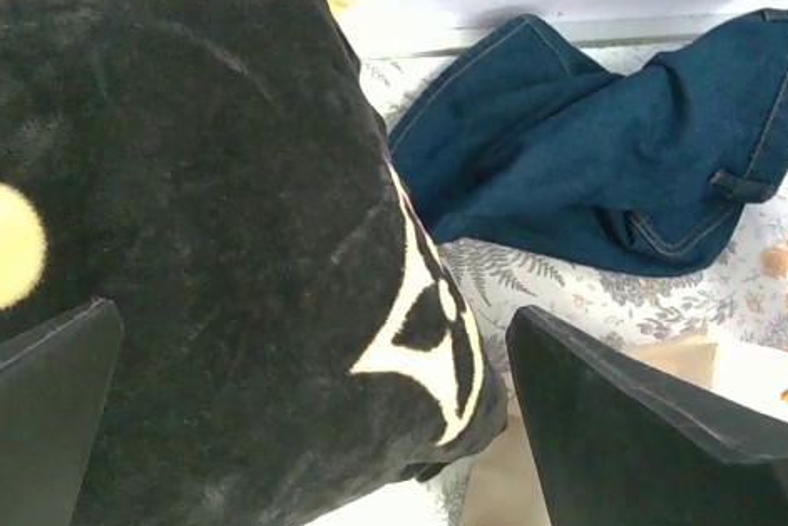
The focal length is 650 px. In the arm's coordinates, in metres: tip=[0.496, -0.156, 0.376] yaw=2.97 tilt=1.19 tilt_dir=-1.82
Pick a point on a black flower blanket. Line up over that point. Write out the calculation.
Black flower blanket: at (138, 124)
Spot straight below the gripper: (248, 374)
Gap right in the image ≈ -0.053 m
Gap up in the image ≈ 0.098 m
Image right, in the arm's axes = (cos(yaw), sin(yaw)) = (cos(2.97), sin(2.97)) = (-0.985, 0.171)
Image up, in the arm's axes = (-sin(yaw), cos(yaw)) = (-0.171, -0.985)
Move = gap right · image right + gap up · image up = -0.053 · (-0.985, 0.171) + 0.098 · (-0.171, -0.985) = (0.035, -0.106) m
New position = tip + move = (0.496, -0.156) + (0.035, -0.106) = (0.531, -0.262) m
Distance to move = √(0.035² + (-0.106)²) = 0.112 m
Already lined up (within 0.02 m)? 0.112 ≥ 0.02, so no
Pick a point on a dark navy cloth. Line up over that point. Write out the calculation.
Dark navy cloth: at (531, 149)
Spot straight below the gripper: (248, 374)
Gap right in the image ≈ 0.219 m
Gap up in the image ≈ 0.183 m
Image right, in the arm's axes = (cos(yaw), sin(yaw)) = (cos(2.97), sin(2.97)) = (-0.985, 0.171)
Image up, in the arm's axes = (-sin(yaw), cos(yaw)) = (-0.171, -0.985)
Move = gap right · image right + gap up · image up = 0.219 · (-0.985, 0.171) + 0.183 · (-0.171, -0.985) = (-0.247, -0.143) m
New position = tip + move = (0.496, -0.156) + (-0.247, -0.143) = (0.249, -0.299) m
Distance to move = √((-0.247)² + (-0.143)²) = 0.285 m
Already lined up (within 0.02 m)? 0.285 ≥ 0.02, so no
